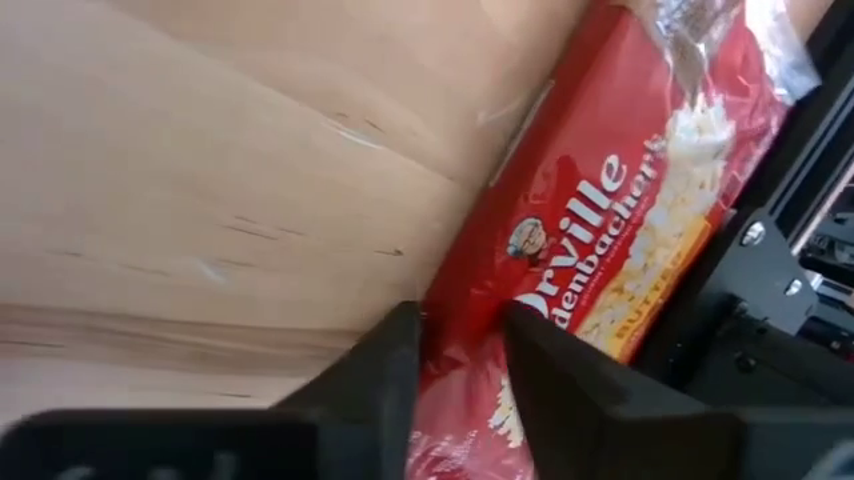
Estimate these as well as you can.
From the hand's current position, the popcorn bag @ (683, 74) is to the right.
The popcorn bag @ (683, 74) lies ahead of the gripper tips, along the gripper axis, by 13 millimeters.
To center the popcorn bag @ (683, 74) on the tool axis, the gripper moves 51 millimeters to the right and 58 millimeters up.
